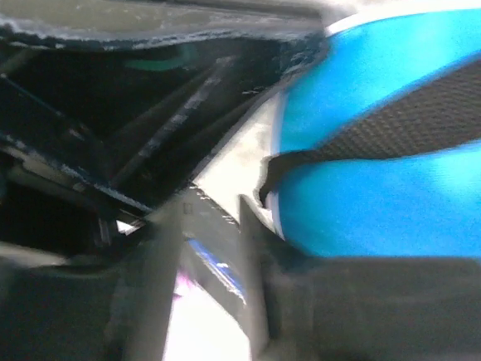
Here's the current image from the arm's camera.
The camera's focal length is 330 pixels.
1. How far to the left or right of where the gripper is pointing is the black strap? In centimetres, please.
7.8 centimetres right
